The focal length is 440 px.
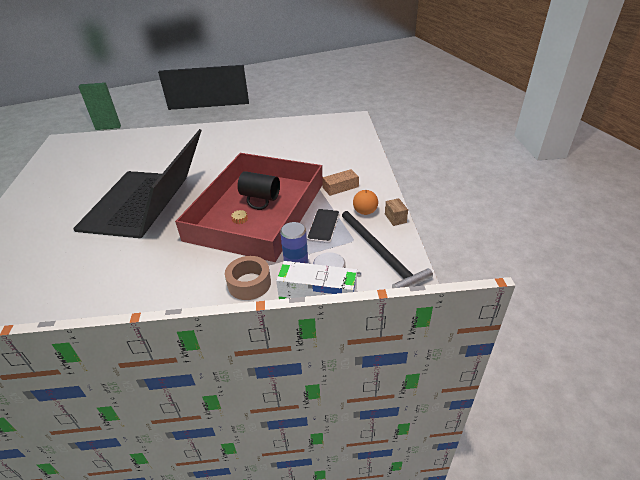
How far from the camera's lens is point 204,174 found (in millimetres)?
1577

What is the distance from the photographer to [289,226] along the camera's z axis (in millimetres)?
1139

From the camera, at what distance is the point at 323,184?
1.468 m

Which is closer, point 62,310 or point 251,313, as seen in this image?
point 251,313

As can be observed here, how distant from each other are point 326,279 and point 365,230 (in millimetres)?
272

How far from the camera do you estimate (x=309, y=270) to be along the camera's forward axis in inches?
42.50

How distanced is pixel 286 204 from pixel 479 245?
1218 millimetres

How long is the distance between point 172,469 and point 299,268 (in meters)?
0.574

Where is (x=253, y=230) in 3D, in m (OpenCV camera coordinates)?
(-0.198, -0.028, 1.321)

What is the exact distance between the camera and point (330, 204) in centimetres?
141.4

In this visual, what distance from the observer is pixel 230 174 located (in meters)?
1.489

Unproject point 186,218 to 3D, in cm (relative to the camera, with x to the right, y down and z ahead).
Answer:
(-38.8, -6.2, 129.2)

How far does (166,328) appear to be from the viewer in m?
0.740

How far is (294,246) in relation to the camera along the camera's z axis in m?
1.125

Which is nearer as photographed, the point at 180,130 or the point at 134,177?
the point at 134,177

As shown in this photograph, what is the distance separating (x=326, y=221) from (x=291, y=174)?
0.272 meters

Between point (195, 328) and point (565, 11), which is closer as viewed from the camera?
point (195, 328)
